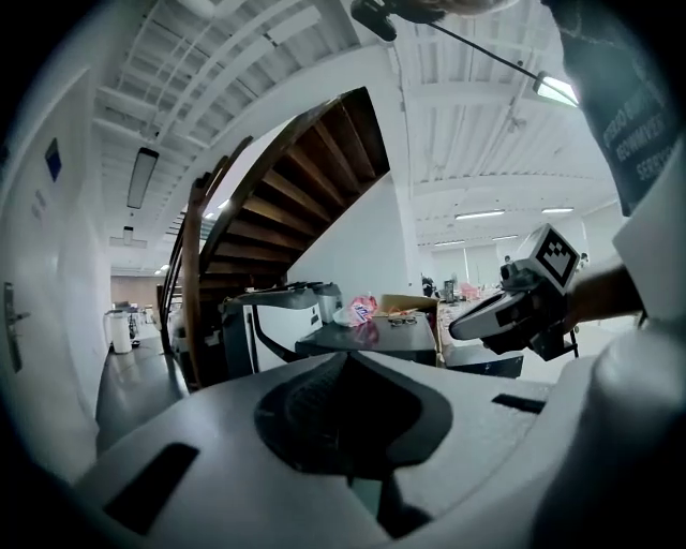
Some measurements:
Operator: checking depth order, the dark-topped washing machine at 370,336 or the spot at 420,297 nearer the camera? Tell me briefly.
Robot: The dark-topped washing machine at 370,336 is in front.
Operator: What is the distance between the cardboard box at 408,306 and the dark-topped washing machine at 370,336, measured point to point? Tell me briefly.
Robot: Around 3.0 ft.
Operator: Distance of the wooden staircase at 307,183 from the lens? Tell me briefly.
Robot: The wooden staircase at 307,183 sits about 4.8 ft away.
